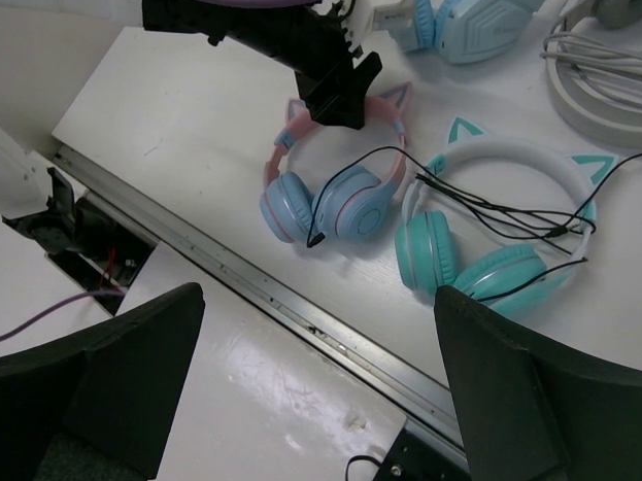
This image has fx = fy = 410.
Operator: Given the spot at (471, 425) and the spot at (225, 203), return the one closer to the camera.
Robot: spot at (471, 425)
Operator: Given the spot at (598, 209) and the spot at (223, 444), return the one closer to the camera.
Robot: spot at (598, 209)
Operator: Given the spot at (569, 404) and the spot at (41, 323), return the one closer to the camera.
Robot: spot at (569, 404)
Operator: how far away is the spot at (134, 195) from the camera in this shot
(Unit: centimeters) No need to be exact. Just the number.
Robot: 64
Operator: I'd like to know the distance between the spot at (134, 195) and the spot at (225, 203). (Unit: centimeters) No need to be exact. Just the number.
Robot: 18
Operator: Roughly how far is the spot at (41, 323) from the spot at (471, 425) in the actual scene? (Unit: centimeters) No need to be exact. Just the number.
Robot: 71
